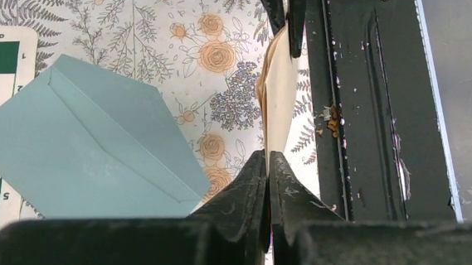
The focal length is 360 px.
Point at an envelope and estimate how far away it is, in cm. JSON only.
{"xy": [82, 143], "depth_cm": 36.8}
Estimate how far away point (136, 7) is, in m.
0.42
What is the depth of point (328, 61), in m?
0.43
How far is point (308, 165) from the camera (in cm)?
39.4
